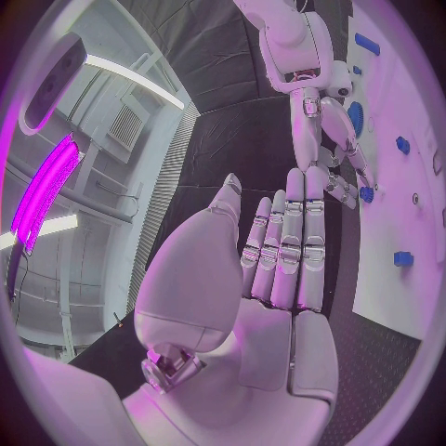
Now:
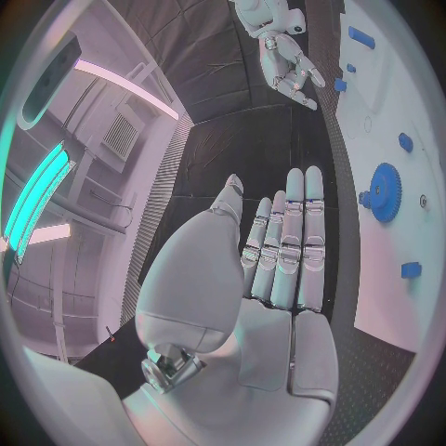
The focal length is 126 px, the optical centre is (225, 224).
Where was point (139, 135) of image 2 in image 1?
[145, 125]
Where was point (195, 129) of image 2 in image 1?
[201, 119]
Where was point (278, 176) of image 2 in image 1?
[283, 167]
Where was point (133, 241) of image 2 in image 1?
[139, 230]
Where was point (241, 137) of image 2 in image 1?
[247, 128]
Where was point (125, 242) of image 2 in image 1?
[132, 232]
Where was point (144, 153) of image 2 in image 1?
[149, 143]
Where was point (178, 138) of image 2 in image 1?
[184, 128]
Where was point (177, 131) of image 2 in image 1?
[183, 121]
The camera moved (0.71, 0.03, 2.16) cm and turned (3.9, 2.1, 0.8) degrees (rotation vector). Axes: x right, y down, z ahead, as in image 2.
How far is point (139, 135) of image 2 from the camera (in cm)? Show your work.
Match in image 1: (145, 125)
Lens distortion: too large to triangulate
Estimated depth ≈ 166.0 cm
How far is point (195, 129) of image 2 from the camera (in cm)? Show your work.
Match in image 1: (201, 119)
Lens distortion: too large to triangulate
Estimated depth ≈ 114.4 cm
